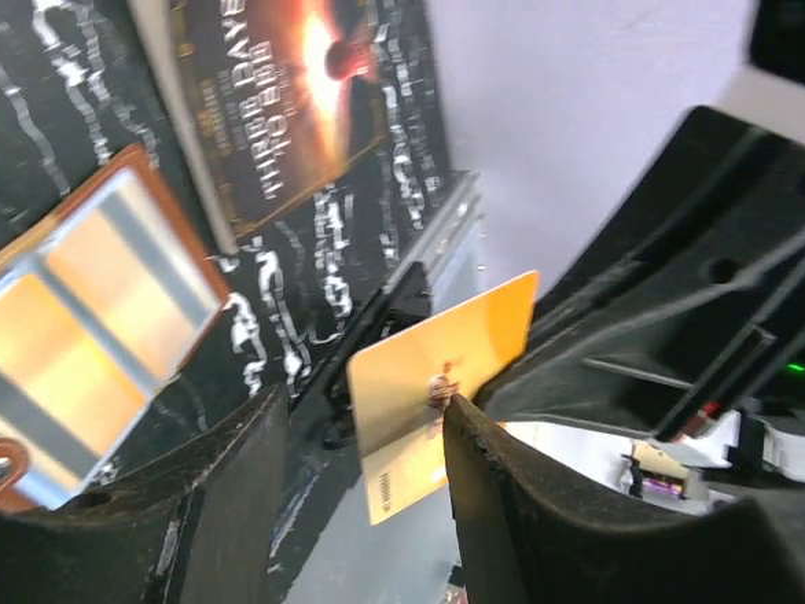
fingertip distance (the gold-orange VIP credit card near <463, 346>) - 1.3 inches
